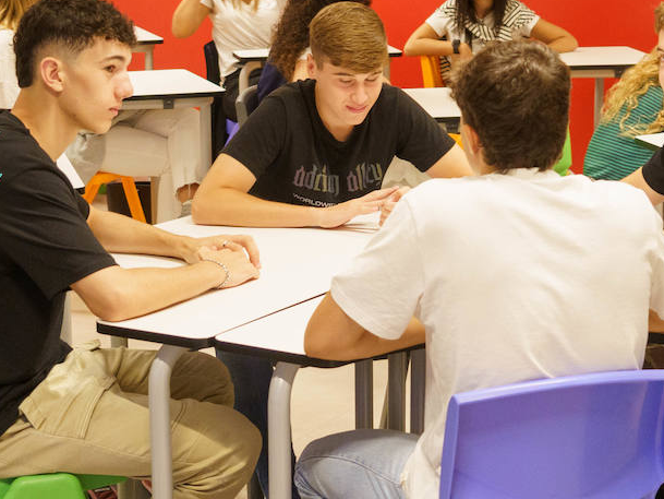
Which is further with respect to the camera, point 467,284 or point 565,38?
point 565,38

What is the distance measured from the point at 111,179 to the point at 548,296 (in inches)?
133

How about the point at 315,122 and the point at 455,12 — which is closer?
the point at 315,122

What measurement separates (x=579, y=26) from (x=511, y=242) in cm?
485

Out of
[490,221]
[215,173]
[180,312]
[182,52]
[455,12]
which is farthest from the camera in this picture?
[182,52]

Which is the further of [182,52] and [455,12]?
[182,52]

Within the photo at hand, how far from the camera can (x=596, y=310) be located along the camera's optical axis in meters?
1.91

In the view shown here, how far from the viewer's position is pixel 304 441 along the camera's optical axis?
3.66 meters

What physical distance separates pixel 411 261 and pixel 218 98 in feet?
12.7

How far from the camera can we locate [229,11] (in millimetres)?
5901

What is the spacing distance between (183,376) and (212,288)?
231 mm

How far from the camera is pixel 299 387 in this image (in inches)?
161

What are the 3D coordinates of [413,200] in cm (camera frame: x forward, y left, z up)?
(189, -11, 7)

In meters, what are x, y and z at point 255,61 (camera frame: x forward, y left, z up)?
(5.61, 0.30, 0.75)

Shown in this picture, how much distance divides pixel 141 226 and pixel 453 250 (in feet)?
3.38

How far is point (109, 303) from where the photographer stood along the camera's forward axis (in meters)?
2.30

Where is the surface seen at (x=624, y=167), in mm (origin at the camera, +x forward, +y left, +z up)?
(3661, -768, 214)

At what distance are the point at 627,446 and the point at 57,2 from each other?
1226 mm

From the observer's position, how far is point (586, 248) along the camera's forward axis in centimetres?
190

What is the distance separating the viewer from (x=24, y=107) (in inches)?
98.4

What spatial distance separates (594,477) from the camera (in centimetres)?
195

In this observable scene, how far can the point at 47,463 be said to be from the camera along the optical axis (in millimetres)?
2379

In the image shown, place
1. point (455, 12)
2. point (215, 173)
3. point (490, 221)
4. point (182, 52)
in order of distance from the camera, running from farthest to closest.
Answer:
point (182, 52) > point (455, 12) > point (215, 173) > point (490, 221)
